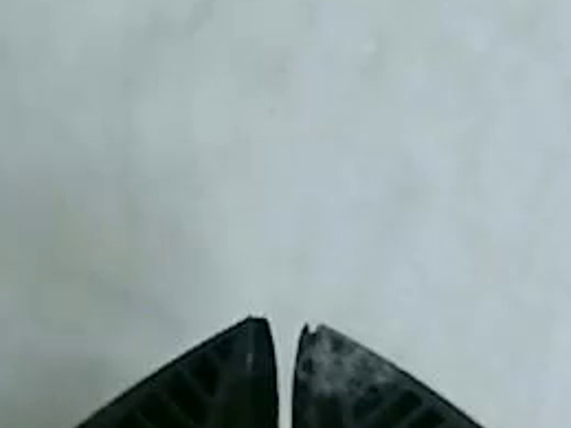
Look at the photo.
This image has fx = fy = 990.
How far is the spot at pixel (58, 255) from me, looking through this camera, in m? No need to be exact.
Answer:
Roughly 0.17 m
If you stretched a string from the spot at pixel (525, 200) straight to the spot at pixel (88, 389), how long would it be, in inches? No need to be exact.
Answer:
Roughly 4 in
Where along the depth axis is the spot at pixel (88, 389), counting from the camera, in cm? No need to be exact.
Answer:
Roughly 17 cm
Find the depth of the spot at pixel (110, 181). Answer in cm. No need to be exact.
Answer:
Roughly 17 cm
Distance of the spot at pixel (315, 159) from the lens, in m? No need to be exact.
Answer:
Roughly 0.18 m
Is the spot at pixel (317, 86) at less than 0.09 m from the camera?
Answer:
Nope
